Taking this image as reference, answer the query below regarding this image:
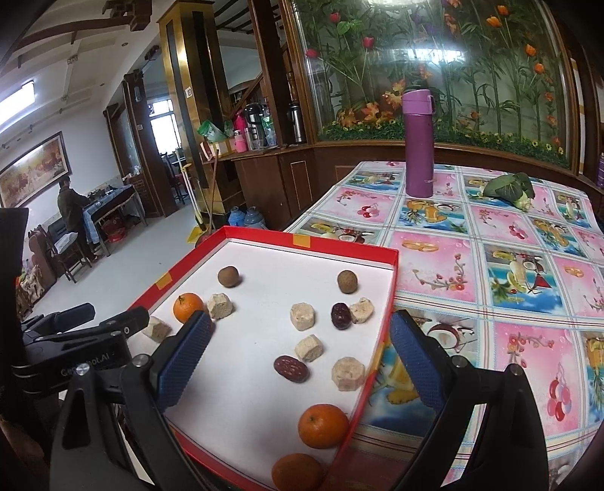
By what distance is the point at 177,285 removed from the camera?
280 millimetres

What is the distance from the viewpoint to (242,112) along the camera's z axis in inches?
65.57

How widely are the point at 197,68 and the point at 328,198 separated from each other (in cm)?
205.9

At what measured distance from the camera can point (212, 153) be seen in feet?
5.794

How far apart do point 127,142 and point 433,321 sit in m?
4.748

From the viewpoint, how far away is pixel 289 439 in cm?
12.4

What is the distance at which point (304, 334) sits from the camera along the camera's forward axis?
8.03 inches

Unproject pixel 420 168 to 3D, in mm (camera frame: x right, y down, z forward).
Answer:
(241, -161, 398)

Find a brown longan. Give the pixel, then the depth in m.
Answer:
(228, 276), 0.261 m

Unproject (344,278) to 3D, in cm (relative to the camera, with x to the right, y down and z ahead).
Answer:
(4.6, 2.9, 23.3)

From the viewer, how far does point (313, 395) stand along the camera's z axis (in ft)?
0.501

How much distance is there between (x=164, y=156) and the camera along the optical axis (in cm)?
323.4

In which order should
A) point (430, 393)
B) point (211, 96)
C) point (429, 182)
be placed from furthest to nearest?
point (211, 96)
point (429, 182)
point (430, 393)

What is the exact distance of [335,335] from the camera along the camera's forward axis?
0.198 metres

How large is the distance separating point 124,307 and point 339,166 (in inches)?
78.35

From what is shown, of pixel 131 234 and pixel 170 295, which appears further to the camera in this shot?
pixel 131 234

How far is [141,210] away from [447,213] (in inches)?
154.94

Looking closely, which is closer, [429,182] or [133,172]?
[429,182]

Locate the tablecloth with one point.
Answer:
[509,302]
